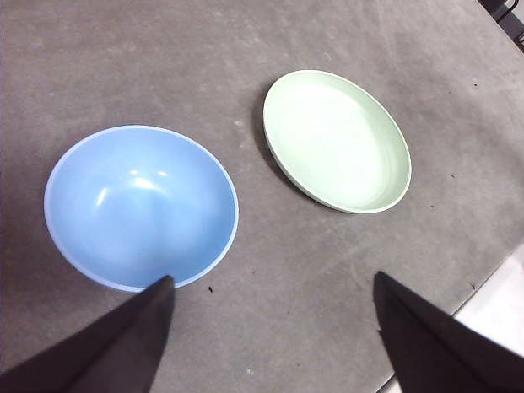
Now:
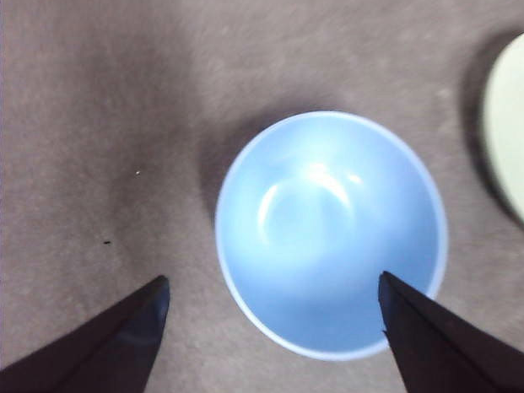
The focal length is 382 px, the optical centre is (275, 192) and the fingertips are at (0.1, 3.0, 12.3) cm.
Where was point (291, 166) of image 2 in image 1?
[116, 173]
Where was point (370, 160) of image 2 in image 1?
[181, 162]
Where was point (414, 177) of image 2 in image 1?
[214, 171]
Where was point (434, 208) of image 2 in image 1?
[231, 190]
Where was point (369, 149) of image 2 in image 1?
[177, 153]
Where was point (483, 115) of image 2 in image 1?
[265, 131]
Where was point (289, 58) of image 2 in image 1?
[109, 109]
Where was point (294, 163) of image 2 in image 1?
[118, 170]
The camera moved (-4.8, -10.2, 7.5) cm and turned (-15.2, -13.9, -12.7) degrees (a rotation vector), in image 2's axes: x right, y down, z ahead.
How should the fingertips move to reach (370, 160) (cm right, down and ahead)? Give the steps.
In image 1: (181, 162)
Lens distortion: small
Without the rotation = (181, 162) rotated by (15.2, 13.9, 12.7) degrees = (293, 47)
Parallax in y = 47 - 160 = -113 px
Pixels from centre = 47 - 192 = -145 px
Depth = (focal length * move down - pixels from centre * move ahead) / parallax = (382 * (-10.2) - (-145) * 7.5) / (-113) = (-3896.4 - (-1087.5)) / (-113) = -2808.9 / (-113) = 24.9 cm
Right of the camera = (x - centre x) * depth / focal length = (370 - 275) * 24.9 / 382 = 6.2 cm
Down from the camera = (y - centre y) * depth / focal length = (160 - 192) * 24.9 / 382 = -2.1 cm
Offset = (right, down, depth) - fingertips = (6.2, -2.1, 24.9) - (0.1, 3.0, 12.3) = (6.1, -5.1, 12.6) cm
Would closing now pinch that exact spot? no
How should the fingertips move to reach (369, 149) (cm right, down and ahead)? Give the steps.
In image 1: (177, 153)
Lens distortion: small
Without the rotation = (177, 153) rotated by (15.2, 13.9, 12.7) degrees = (291, 37)
Parallax in y = 37 - 149 = -112 px
Pixels from centre = 37 - 192 = -155 px
Depth = (focal length * move down - pixels from centre * move ahead) / parallax = (382 * (-10.2) - (-155) * 7.5) / (-112) = (-3896.4 - (-1162.5)) / (-112) = -2733.9 / (-112) = 24.4 cm
Right of the camera = (x - centre x) * depth / focal length = (369 - 275) * 24.4 / 382 = 6.0 cm
Down from the camera = (y - centre y) * depth / focal length = (149 - 192) * 24.4 / 382 = -2.7 cm
Offset = (right, down, depth) - fingertips = (6.0, -2.7, 24.4) - (0.1, 3.0, 12.3) = (5.9, -5.7, 12.1) cm
Would closing now pinch that exact spot? no
